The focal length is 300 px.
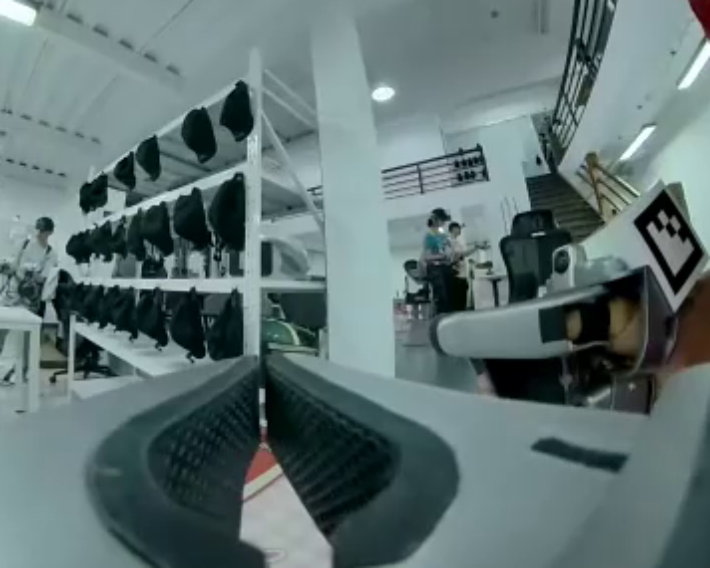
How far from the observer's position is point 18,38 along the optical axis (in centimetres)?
86.3

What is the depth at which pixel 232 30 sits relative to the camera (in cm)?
162.7

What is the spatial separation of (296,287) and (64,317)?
2327 mm

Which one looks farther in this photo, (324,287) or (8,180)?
(8,180)

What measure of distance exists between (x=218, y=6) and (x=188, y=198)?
1.639 metres

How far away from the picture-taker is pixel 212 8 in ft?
4.506

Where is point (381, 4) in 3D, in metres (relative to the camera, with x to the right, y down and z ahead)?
(0.302, -1.686, 1.440)

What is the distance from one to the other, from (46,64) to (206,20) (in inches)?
65.19

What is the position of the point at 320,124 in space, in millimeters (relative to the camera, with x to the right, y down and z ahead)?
(-142, -801, 1391)

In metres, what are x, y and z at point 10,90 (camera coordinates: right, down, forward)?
(-3.373, -1.827, 1.300)

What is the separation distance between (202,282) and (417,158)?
289.25 inches

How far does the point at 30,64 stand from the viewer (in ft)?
3.793

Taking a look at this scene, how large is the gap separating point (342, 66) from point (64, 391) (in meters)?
3.310

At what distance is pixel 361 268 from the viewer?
1.378m

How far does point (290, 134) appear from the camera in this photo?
5.086 feet

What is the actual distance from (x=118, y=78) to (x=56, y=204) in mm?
3063

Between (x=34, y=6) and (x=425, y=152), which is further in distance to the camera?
(x=425, y=152)

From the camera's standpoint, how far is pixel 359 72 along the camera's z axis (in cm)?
143.2

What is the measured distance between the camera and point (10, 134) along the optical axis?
182.7 centimetres

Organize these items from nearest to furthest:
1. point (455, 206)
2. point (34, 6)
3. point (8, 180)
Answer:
point (34, 6), point (8, 180), point (455, 206)

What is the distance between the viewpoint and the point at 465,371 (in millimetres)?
2810

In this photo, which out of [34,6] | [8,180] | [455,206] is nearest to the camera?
[34,6]

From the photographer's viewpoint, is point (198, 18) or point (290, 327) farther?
point (198, 18)
